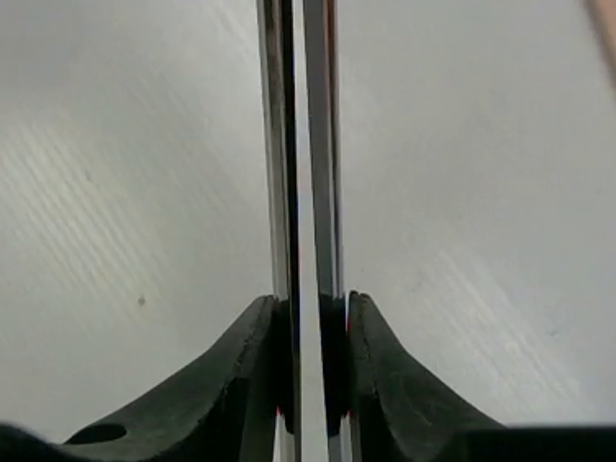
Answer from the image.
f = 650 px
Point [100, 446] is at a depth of 6.6 centimetres.
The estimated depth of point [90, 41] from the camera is 27.9 centimetres.
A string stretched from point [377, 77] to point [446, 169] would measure 4.9 centimetres.
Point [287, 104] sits 27.7 centimetres from the camera.
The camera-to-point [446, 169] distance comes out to 27.4 centimetres.
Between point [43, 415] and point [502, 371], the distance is 19.6 centimetres.
